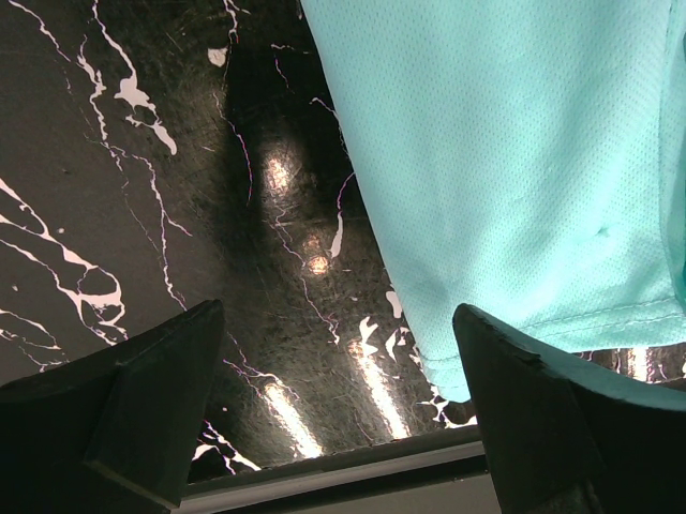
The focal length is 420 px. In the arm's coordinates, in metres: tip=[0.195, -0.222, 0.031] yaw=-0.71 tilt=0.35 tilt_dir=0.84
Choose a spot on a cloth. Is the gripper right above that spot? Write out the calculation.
Cloth: at (512, 129)
Where the gripper would land: (339, 280)
Gap right in the image ≈ 0.054 m
Gap up in the image ≈ 0.063 m
Image right, in the arm's axes = (cos(yaw), sin(yaw)) = (cos(-0.71), sin(-0.71)) = (0.758, -0.652)
Image up, in the arm's axes = (-sin(yaw), cos(yaw)) = (0.652, 0.758)
Move = gap right · image right + gap up · image up = 0.054 · (0.758, -0.652) + 0.063 · (0.652, 0.758) = (0.082, 0.013) m
Target = tip + move = (0.195, -0.222) + (0.082, 0.013) = (0.277, -0.209) m
Length of the move = √(0.082² + 0.013²) = 0.083 m
Lined up (within 0.02 m)? 0.083 ≥ 0.02, so no
